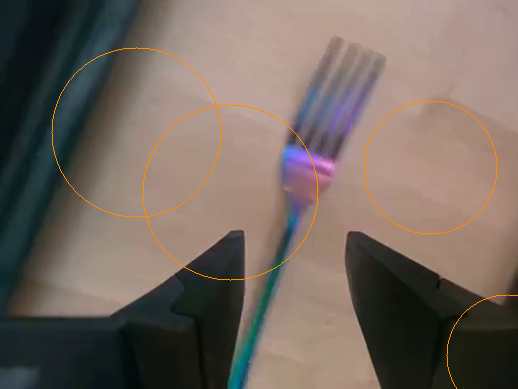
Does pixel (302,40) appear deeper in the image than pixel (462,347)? yes
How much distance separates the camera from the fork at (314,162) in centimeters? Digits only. 15.5
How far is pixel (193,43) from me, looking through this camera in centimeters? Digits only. 14.6
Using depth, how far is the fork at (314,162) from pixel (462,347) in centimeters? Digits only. 10.9
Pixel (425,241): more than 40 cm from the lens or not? no
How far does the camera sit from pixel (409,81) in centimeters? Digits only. 15.8
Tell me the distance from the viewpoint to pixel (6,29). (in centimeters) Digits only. 13.3
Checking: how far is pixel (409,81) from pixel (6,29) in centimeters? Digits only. 16.9
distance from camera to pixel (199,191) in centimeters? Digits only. 14.9
